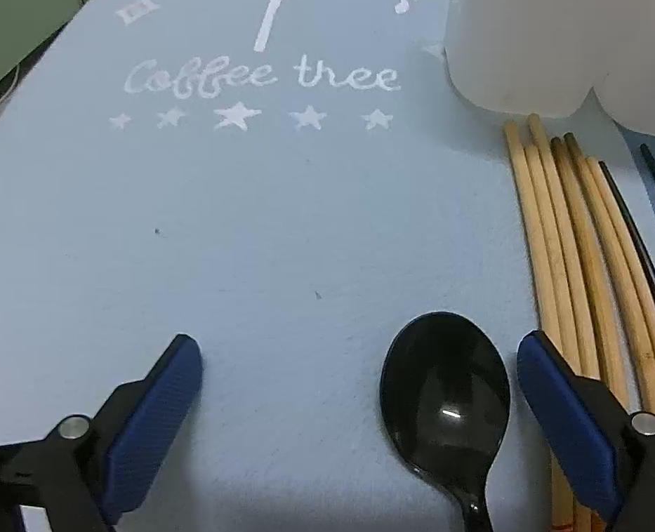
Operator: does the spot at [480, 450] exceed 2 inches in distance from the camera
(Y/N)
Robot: Y.
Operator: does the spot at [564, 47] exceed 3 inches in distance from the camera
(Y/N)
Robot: Y.
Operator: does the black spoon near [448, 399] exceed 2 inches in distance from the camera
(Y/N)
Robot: Y.
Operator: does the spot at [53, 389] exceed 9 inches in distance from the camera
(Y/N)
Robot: N.
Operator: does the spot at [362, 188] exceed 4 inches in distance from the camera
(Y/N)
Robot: Y.
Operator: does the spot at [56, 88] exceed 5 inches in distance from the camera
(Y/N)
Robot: Y.
